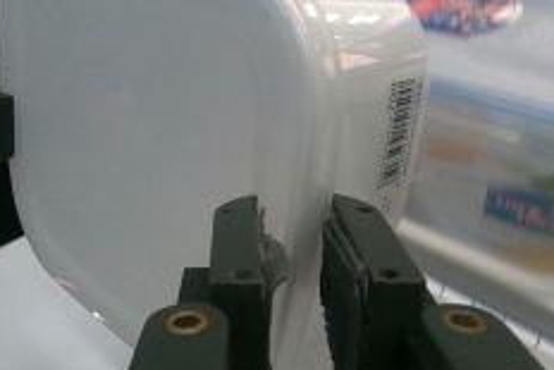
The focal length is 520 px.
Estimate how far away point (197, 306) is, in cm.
7.1
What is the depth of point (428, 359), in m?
0.066
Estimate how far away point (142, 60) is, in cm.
13.6
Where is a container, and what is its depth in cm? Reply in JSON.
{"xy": [211, 70], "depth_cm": 11.7}
